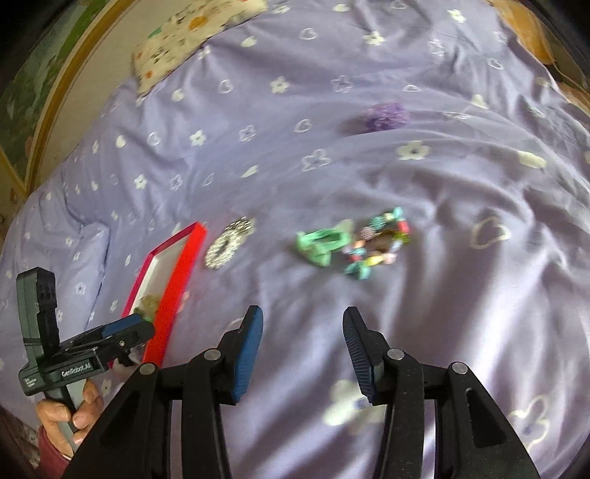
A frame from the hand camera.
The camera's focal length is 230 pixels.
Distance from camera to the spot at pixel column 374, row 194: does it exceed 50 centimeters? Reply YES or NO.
NO

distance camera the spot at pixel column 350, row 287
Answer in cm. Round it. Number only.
18

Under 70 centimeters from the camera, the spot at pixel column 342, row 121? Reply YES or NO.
YES

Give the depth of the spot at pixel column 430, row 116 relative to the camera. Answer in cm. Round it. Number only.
26

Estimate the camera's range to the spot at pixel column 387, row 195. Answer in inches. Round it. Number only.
8

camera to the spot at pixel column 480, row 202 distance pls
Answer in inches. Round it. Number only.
6

